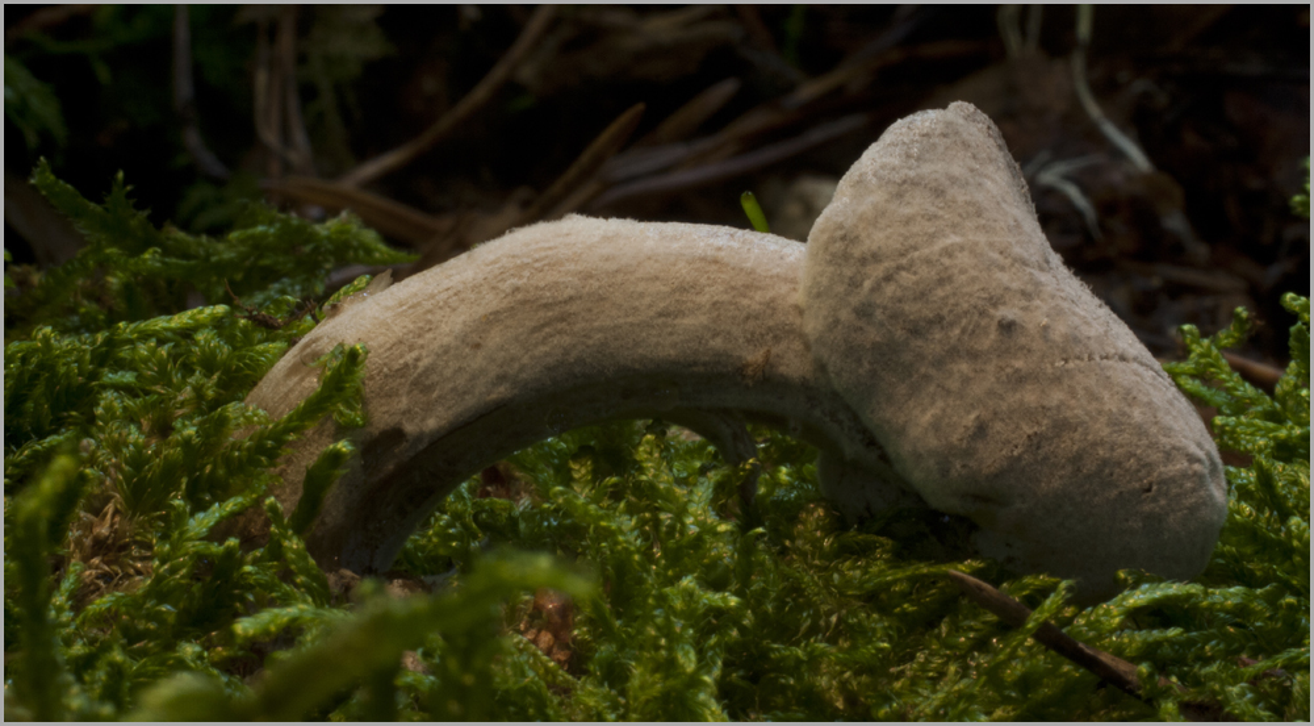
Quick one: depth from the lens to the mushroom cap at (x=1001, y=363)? About 0.091m.
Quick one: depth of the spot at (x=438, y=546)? About 0.107m.
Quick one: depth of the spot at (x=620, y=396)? About 0.099m.
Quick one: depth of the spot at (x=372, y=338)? About 0.098m.
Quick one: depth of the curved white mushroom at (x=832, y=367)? About 0.094m.
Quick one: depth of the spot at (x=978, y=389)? About 0.091m.
